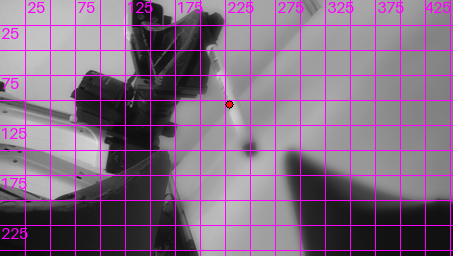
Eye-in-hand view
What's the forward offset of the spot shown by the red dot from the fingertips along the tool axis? 40 mm
